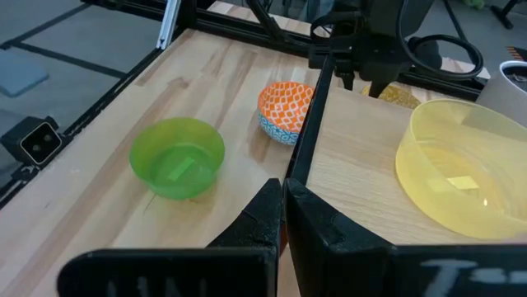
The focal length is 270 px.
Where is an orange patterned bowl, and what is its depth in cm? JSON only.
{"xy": [284, 98], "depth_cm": 46.4}
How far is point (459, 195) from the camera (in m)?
0.176
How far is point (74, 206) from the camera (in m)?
0.326
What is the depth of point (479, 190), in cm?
23.1
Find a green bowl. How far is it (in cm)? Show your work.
Pixel: (178, 148)
Endpoints: (150, 126), (209, 185)
Size in pixels = √((209 − 150)² + (185 − 126)²) = 83 px
Real size ≈ 11.6 cm
Distance from the camera = focal length × real size / size in pixels = 270 × 11.6 / 83 = 37.7 cm
